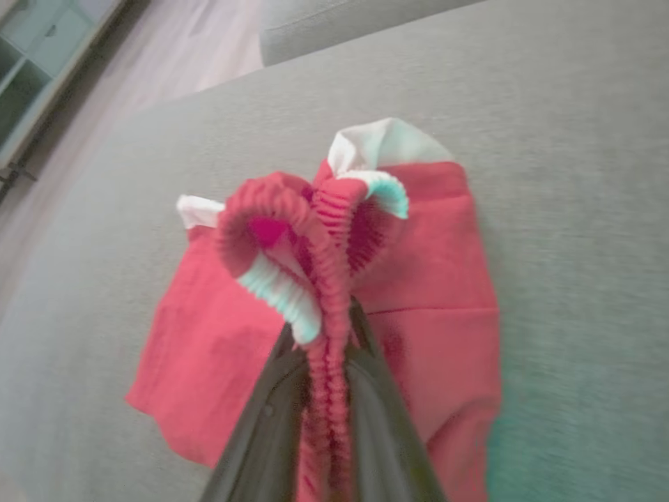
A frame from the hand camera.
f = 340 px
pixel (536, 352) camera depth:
0.14 meters
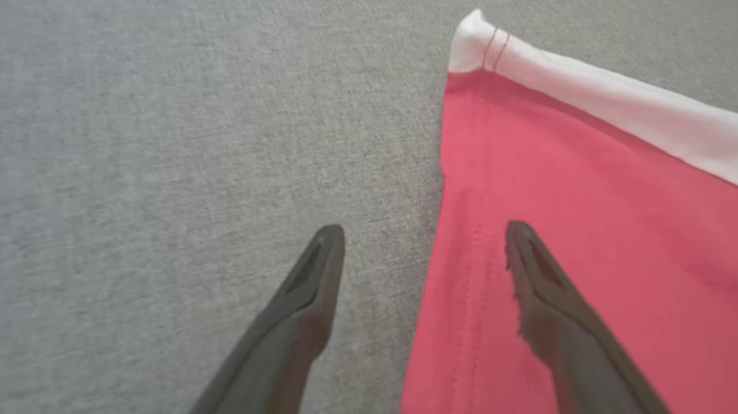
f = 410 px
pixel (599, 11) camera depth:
0.20 meters
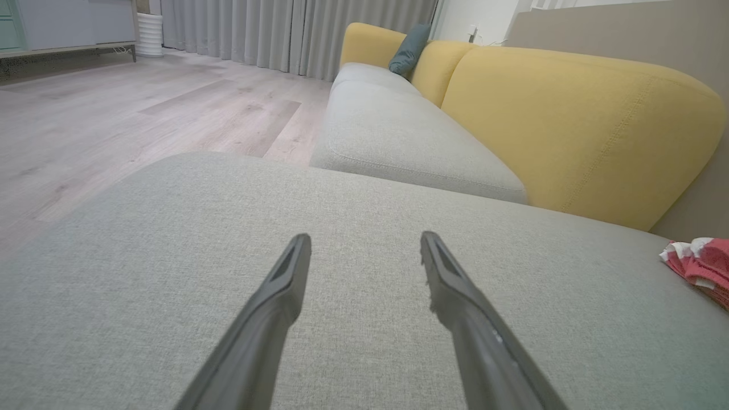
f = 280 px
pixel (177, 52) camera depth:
3.09 meters
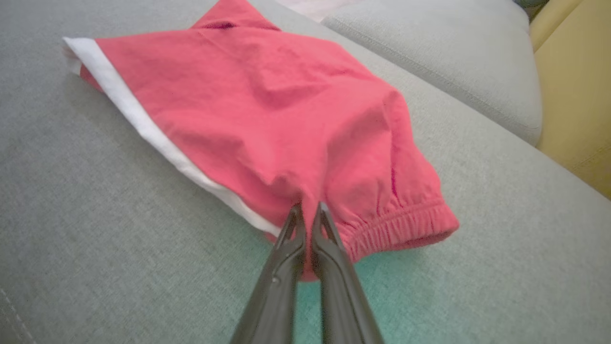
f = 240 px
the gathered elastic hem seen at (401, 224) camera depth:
0.12 meters
